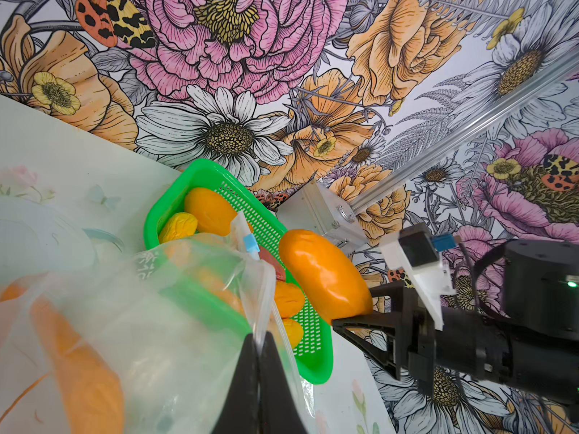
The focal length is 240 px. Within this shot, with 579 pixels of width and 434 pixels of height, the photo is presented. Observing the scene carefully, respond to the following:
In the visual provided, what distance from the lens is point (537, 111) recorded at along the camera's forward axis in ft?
2.35

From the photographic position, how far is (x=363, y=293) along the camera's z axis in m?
0.30

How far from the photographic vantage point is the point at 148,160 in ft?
1.49

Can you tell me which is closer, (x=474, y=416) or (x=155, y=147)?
(x=155, y=147)

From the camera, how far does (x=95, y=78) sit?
327 millimetres

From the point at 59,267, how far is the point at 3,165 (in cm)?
14.2

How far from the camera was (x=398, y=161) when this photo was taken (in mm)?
825

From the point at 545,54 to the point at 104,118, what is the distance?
1.00m

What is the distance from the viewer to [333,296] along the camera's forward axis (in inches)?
11.35

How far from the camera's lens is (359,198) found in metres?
0.92

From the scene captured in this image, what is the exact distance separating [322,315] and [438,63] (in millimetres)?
568

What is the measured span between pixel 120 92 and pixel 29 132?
13.4 cm

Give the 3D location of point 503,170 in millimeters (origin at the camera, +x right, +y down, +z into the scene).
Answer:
(575, -119, 734)

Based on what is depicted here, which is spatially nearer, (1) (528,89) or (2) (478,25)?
(2) (478,25)

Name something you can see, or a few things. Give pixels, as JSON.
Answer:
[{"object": "blue slider", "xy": [252, 246]}, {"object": "clear zip-top bag", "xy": [147, 319]}]

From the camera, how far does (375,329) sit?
300 millimetres

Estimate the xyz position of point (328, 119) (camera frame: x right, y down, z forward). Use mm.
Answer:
(85, -210, 569)

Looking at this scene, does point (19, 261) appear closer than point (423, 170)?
Yes
